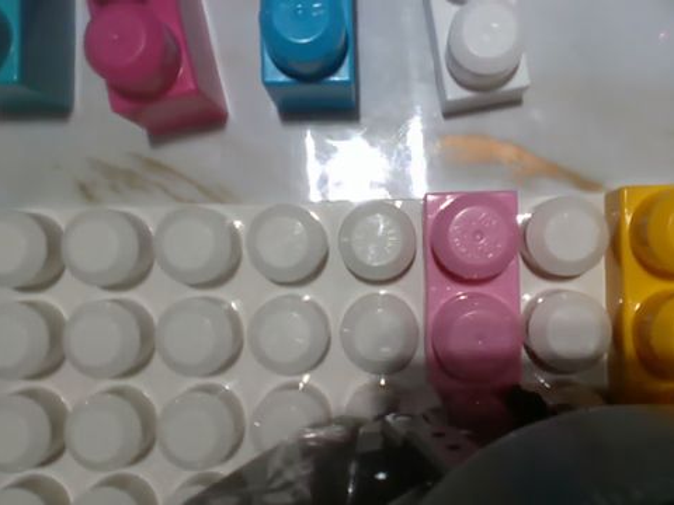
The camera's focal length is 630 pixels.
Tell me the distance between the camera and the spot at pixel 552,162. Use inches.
9.7 inches
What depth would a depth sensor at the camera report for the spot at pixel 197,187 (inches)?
10.2 inches
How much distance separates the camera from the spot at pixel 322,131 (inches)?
10.1 inches
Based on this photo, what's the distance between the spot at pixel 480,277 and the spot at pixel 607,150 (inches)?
3.4 inches
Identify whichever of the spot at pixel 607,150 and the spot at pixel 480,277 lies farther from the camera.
The spot at pixel 607,150
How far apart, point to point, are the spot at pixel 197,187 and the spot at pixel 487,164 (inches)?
4.6 inches
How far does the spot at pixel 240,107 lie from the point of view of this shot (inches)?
10.2 inches
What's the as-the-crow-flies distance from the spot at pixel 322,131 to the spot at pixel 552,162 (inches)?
3.6 inches
